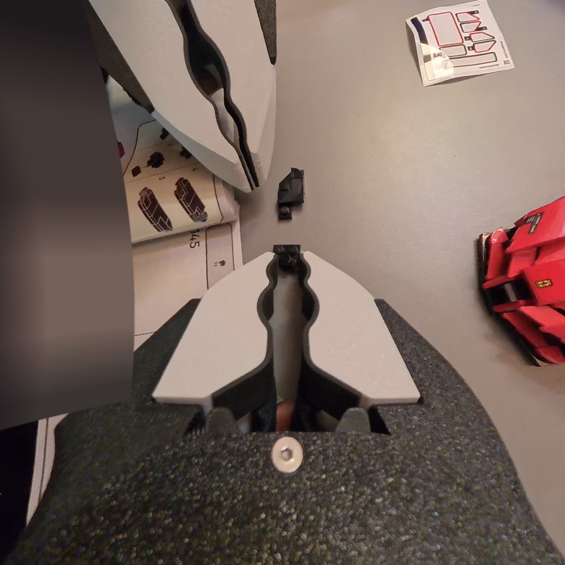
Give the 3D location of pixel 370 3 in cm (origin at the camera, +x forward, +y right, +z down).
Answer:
(18.9, 6.7, -21.2)

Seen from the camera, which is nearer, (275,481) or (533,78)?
(275,481)

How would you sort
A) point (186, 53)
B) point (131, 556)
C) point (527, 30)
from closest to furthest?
point (131, 556) < point (186, 53) < point (527, 30)

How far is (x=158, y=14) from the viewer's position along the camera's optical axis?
0.337ft

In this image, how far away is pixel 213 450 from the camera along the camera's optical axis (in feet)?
0.171

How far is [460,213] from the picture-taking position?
0.137 metres

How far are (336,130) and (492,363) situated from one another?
157 mm

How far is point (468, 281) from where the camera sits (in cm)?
12.8

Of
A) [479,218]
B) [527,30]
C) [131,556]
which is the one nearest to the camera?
[131,556]

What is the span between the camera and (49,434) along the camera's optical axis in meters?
0.153

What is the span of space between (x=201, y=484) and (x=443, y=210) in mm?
156

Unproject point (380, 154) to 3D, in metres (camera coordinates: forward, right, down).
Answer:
(0.156, 0.060, -0.079)

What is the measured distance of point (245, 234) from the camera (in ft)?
0.529

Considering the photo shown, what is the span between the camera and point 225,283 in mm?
103

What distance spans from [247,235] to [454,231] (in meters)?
0.115

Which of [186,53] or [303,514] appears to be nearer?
[303,514]

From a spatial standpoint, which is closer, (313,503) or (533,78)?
(313,503)

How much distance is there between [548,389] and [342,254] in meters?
0.107

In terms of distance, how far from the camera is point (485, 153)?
0.142 metres

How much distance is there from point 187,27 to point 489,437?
0.606 feet

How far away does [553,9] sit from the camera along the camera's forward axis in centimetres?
15.5

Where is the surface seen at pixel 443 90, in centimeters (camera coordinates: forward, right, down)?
(15.7, 10.2, -12.2)

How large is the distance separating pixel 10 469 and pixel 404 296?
0.227m
